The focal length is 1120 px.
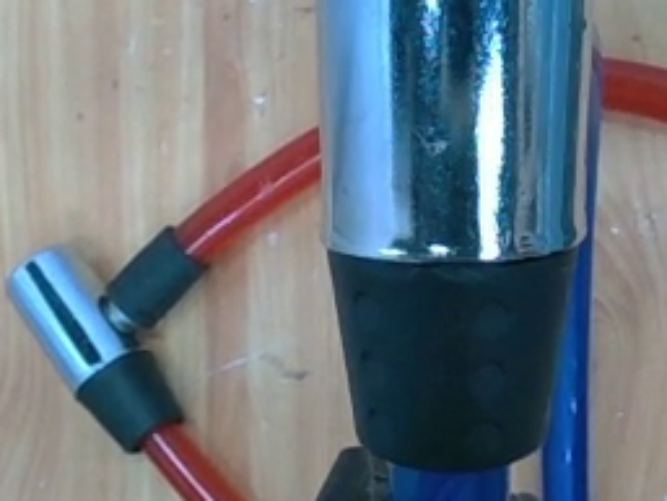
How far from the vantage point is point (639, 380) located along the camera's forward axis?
0.915 feet

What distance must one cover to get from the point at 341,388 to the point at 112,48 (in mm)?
124

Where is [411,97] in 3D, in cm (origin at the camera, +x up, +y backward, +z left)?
(1.2, -9.4, -0.7)

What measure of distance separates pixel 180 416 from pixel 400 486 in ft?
0.713

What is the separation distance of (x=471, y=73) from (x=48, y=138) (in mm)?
281

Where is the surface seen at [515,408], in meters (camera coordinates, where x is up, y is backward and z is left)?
(-0.015, -0.103, -0.017)

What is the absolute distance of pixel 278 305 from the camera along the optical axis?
32.1cm

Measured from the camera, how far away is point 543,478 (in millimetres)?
278

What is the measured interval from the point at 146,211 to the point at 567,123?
25.4cm

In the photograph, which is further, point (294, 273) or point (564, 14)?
point (294, 273)

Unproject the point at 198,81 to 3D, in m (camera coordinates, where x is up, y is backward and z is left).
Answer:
(0.048, -0.337, 0.038)

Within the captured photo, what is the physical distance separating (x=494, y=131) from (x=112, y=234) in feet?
0.862

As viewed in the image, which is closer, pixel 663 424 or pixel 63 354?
pixel 663 424

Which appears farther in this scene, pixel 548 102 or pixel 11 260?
pixel 11 260

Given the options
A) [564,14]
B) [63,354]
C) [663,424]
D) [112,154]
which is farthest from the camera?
[112,154]

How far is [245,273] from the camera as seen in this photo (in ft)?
1.069

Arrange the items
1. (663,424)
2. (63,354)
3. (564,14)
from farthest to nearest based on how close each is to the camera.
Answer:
(63,354)
(663,424)
(564,14)

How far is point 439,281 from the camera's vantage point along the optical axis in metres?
0.096

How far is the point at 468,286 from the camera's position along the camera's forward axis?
9.6 centimetres

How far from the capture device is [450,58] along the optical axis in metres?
0.092

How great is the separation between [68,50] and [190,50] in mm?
42

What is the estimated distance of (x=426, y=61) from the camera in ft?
0.304

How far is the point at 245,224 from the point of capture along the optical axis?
1.037 feet
